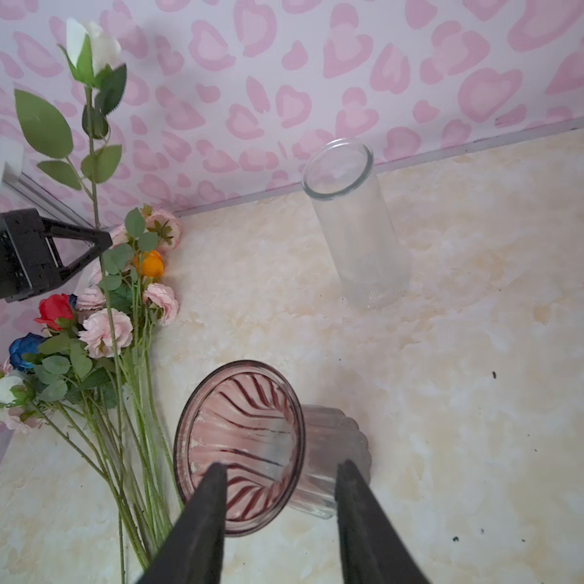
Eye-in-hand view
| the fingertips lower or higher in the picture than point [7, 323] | lower |
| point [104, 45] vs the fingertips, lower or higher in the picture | higher |
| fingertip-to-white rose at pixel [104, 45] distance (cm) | 44.0 |
